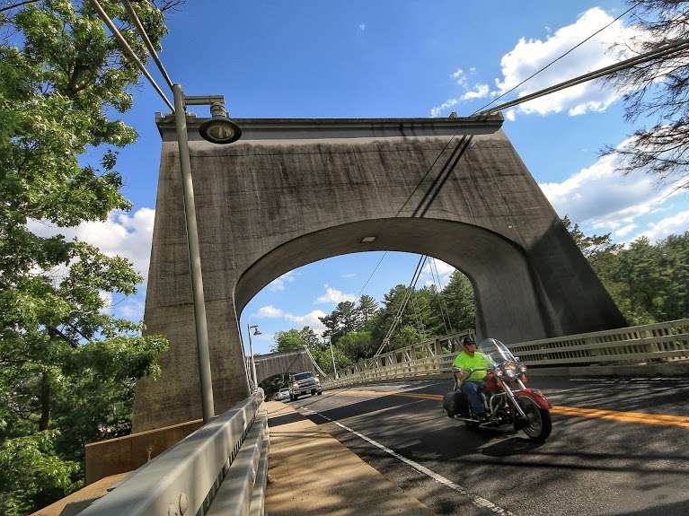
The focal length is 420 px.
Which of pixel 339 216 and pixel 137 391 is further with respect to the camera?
pixel 339 216

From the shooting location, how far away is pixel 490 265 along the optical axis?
15843mm

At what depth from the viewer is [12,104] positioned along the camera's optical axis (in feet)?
21.9

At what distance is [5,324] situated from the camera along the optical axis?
7.26 meters

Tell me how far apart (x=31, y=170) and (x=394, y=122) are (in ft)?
37.8

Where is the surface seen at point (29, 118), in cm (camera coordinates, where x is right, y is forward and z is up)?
(-497, 705, 221)

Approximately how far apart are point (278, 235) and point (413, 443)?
803 centimetres

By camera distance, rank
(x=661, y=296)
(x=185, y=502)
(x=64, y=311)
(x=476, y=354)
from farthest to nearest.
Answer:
(x=661, y=296) → (x=64, y=311) → (x=476, y=354) → (x=185, y=502)

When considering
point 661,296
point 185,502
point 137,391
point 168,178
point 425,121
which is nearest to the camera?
point 185,502

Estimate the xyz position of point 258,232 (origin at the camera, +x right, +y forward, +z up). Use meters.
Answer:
(-2.55, 12.87, 0.77)

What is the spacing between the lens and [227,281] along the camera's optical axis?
39.4ft

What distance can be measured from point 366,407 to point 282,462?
6.32 meters

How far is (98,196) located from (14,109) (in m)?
3.50

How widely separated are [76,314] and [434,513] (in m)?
7.80

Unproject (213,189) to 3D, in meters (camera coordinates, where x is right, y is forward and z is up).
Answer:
(-4.03, 13.39, 2.13)

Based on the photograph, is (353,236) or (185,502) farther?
(353,236)

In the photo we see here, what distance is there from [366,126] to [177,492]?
15241mm

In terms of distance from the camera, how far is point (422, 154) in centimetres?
1516

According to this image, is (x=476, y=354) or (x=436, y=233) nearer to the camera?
(x=476, y=354)

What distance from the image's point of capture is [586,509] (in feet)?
10.1

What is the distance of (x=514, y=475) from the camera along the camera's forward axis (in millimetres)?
4115

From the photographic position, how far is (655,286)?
184 feet

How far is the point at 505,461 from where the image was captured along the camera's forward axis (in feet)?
15.0
